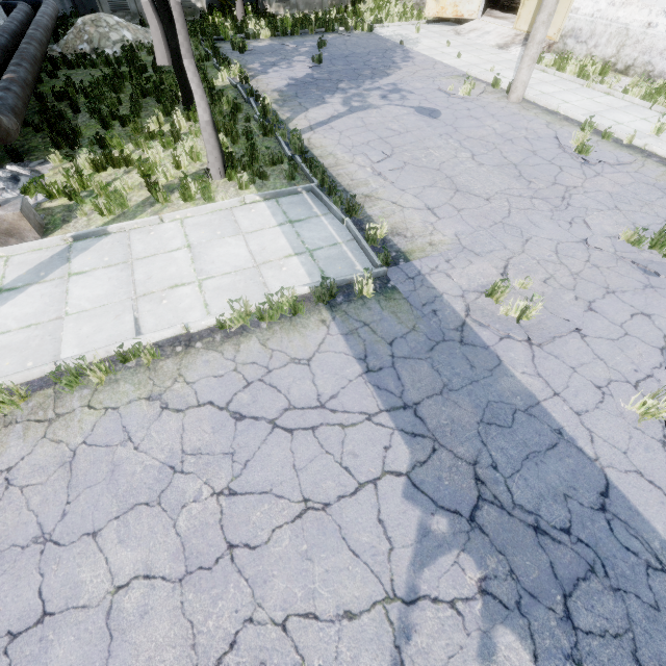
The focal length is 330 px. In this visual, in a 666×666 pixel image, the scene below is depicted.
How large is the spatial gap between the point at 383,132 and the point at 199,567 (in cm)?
1058

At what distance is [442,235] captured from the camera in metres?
6.49

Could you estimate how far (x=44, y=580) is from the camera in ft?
10.1

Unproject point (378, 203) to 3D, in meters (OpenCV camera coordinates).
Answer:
(0.98, -2.80, 7.20)

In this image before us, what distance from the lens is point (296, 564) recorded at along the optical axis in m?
3.18

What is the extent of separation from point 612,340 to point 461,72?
13.6 m

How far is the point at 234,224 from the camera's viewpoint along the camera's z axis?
21.8 ft

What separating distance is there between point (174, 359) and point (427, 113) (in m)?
10.7

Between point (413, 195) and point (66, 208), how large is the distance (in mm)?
7394

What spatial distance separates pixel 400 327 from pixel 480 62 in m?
15.7

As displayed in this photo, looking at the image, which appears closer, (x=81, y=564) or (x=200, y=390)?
(x=81, y=564)

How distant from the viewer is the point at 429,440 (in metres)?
3.94

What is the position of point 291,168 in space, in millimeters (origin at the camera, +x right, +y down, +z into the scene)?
(-927, -3719, 7508)

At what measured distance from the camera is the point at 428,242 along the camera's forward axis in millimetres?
6340

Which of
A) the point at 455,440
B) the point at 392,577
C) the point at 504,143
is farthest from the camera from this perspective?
the point at 504,143

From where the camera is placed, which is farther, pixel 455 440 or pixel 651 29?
pixel 651 29

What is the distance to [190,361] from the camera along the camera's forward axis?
15.1 ft

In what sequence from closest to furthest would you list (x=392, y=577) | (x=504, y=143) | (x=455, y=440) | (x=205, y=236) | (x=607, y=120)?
(x=392, y=577), (x=455, y=440), (x=205, y=236), (x=504, y=143), (x=607, y=120)

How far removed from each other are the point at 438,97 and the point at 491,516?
13007 millimetres

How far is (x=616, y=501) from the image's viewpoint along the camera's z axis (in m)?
3.55

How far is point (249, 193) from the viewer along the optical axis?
741 centimetres

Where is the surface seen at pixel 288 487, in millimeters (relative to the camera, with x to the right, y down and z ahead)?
(-479, 1672, 3604)

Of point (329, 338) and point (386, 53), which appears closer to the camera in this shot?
point (329, 338)
